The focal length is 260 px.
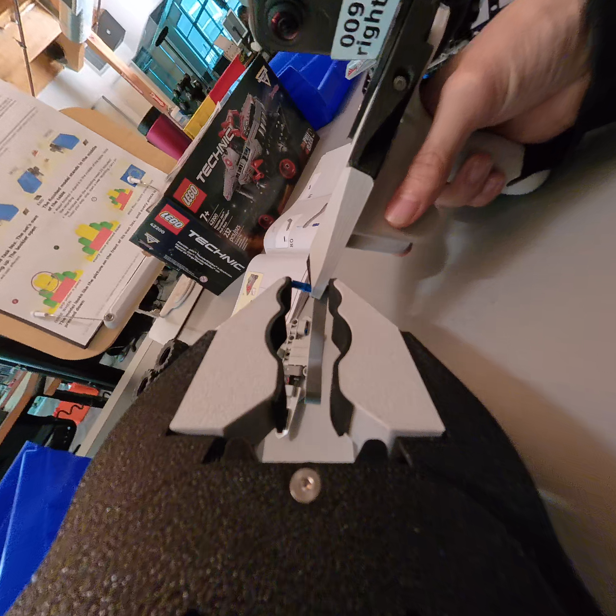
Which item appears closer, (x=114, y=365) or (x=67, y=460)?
(x=67, y=460)

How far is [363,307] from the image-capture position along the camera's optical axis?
10.9 cm

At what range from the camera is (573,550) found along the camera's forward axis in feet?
0.309

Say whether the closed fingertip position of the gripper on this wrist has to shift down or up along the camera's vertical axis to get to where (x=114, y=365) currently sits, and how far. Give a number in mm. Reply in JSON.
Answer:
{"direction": "down", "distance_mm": 508}

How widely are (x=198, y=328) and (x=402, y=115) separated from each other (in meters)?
0.385

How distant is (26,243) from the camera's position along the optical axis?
35.4 centimetres

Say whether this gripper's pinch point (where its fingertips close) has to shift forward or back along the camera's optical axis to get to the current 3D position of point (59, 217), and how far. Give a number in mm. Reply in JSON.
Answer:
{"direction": "forward", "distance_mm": 215}

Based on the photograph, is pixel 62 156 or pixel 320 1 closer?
pixel 320 1

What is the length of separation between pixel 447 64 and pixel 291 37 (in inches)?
3.67

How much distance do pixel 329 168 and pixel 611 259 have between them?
326 millimetres

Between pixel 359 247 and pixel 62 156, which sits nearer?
pixel 359 247

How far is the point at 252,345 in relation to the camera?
8.9 centimetres

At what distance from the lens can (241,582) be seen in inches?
1.54

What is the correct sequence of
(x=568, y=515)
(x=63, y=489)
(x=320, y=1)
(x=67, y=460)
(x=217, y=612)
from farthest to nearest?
(x=67, y=460) > (x=63, y=489) > (x=320, y=1) > (x=568, y=515) > (x=217, y=612)

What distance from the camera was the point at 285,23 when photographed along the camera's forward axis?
148mm

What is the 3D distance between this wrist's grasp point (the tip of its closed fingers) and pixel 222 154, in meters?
0.287

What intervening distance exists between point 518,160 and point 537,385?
0.399 feet

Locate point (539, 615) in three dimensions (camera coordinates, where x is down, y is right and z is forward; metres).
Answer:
(0.044, 0.033, 0.037)

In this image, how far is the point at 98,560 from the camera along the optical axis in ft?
0.135

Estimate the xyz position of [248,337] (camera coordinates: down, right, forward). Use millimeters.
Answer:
(11, -21, 93)

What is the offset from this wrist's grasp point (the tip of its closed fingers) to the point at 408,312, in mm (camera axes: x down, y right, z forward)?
(17, 72, 31)

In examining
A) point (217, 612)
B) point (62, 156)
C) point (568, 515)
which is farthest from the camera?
point (62, 156)

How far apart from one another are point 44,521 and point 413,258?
15.43 inches

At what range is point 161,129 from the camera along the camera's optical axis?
19.57 inches

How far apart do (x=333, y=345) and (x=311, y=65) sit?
0.627m

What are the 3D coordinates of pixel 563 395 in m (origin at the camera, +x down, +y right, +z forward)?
(0.039, 0.113, 0.114)

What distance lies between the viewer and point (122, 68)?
4905mm
